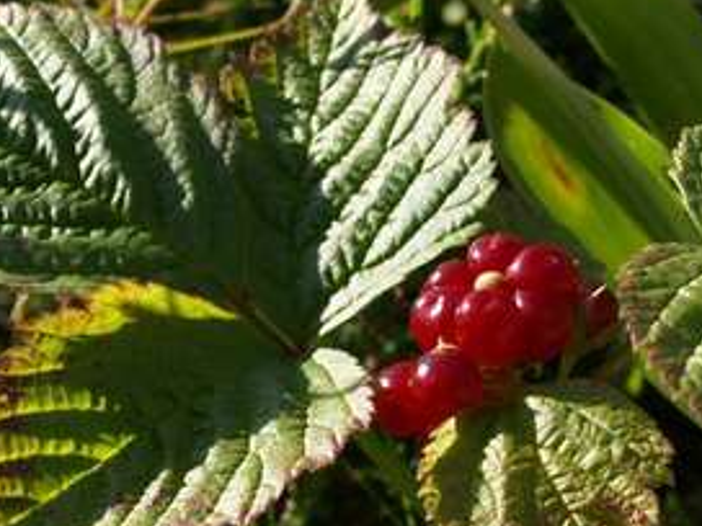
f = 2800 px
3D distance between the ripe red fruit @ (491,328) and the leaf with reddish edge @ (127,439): 3.0 cm
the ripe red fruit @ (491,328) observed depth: 21.8 cm
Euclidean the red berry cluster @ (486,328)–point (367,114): 3.3 cm
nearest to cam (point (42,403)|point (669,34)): Point (42,403)
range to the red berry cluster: 21.8 cm
